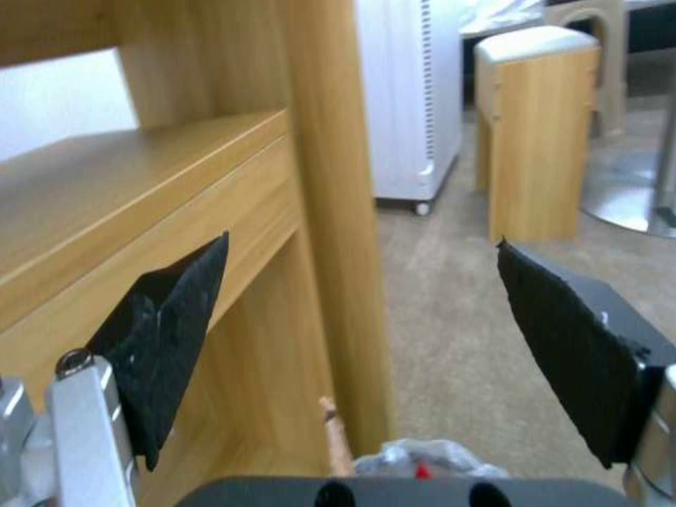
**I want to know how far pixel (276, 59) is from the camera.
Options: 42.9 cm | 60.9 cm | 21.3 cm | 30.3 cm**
42.9 cm

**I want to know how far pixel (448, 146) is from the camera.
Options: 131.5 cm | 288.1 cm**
131.5 cm

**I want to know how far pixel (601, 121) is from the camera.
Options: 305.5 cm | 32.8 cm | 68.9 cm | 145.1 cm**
145.1 cm

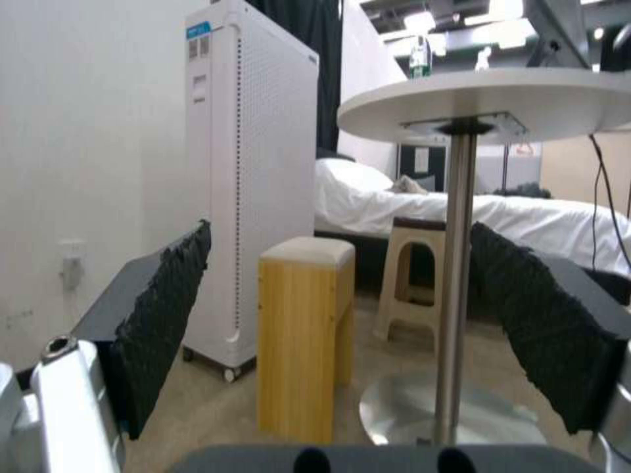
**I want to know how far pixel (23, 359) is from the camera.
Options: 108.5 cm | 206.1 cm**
108.5 cm

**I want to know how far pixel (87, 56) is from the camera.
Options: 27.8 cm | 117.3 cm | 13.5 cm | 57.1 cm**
117.3 cm

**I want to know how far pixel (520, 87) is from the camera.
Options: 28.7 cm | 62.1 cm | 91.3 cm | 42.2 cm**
62.1 cm

